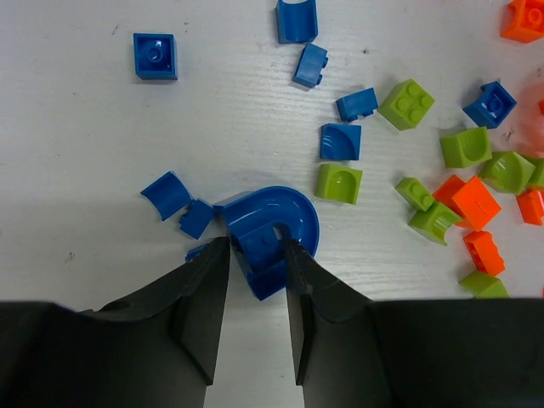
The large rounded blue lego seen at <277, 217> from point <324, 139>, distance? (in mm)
42 mm

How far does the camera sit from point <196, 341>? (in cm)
8.7 cm

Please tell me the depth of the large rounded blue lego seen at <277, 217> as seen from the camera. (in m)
0.145 m

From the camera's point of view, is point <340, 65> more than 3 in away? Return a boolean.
true

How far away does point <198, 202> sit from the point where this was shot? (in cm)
14.7 cm

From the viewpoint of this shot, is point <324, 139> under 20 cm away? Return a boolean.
true

